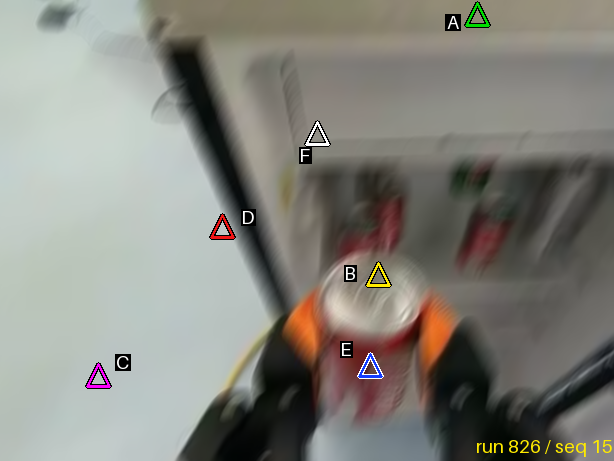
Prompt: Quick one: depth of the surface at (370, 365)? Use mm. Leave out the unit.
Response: 172

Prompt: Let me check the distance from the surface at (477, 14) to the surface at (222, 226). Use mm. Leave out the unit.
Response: 1099

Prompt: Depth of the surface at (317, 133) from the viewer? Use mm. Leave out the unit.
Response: 315

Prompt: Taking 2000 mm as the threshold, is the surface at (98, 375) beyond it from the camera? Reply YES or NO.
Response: NO.

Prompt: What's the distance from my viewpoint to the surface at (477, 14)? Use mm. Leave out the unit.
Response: 163

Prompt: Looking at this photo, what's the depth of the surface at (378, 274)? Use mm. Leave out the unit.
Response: 183

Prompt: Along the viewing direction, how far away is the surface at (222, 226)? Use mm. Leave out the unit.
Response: 1204

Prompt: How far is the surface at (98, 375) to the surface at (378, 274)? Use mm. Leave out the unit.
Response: 958

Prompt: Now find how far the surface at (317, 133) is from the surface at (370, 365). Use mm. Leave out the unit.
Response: 209

